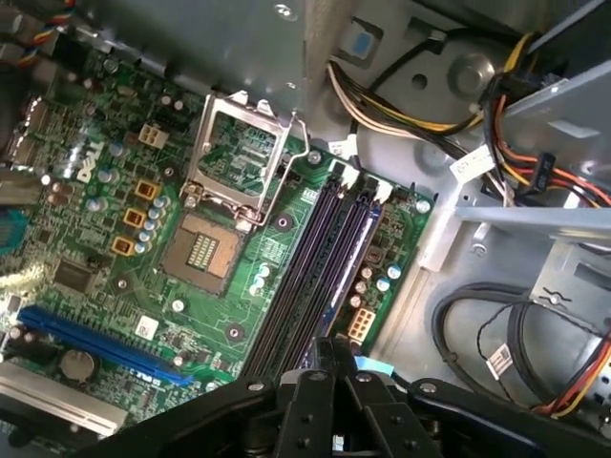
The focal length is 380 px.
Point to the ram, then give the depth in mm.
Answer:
(351,254), 217 mm

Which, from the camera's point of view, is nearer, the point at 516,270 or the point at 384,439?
the point at 384,439

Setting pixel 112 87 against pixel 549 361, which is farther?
pixel 549 361

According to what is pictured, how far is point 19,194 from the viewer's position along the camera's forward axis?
20.9 cm

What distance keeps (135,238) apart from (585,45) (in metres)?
0.24

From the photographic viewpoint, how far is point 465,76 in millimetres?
233

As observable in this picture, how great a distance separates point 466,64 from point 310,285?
0.17m

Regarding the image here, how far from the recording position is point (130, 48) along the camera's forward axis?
22.3 centimetres

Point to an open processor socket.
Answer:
(205,248)

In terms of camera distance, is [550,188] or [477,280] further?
[477,280]

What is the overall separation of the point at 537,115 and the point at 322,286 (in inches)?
5.53

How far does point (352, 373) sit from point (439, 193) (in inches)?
6.01

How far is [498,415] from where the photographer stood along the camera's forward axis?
94 mm

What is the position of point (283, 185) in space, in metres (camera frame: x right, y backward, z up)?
(-0.014, -0.227, 0.029)

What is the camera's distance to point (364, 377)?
0.12 metres

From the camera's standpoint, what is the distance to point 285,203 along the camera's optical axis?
22.8cm

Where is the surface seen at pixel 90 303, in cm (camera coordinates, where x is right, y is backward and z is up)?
(-13.4, -23.2, -4.4)

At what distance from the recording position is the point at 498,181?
0.728ft

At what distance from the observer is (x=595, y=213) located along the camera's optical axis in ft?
0.39
